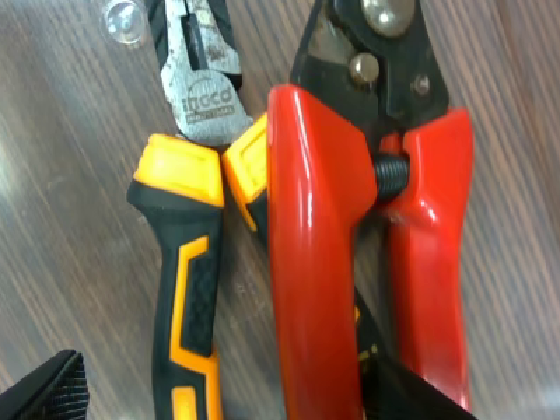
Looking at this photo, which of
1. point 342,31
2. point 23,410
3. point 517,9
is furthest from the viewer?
point 517,9

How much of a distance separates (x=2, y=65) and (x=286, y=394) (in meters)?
0.100

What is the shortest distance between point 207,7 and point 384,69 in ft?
0.130

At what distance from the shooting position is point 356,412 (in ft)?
0.270

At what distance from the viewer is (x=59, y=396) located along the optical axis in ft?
0.249

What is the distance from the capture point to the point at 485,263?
12.5 centimetres

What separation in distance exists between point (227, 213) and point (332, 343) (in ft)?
0.151

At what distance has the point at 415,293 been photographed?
104 millimetres

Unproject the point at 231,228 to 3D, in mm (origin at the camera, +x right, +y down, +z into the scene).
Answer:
(-13, 5, 115)

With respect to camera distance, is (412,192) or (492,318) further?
(492,318)

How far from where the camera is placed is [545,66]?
117 mm

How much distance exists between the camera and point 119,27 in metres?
0.105

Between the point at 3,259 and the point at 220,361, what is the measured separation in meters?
0.064

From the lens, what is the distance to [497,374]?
0.428ft

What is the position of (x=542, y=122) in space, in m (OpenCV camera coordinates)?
(0.064, -0.022, 0.120)

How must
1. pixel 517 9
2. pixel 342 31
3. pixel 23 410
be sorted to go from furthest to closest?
pixel 517 9, pixel 342 31, pixel 23 410

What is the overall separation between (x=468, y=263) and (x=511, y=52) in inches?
2.10

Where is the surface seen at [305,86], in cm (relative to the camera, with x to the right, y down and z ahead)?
(0.5, -2.4, 9.1)

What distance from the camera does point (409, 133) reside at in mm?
99

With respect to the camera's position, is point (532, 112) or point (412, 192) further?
point (532, 112)

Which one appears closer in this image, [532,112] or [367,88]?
[367,88]

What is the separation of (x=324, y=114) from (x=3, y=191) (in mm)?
84

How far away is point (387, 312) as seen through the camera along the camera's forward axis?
0.402ft
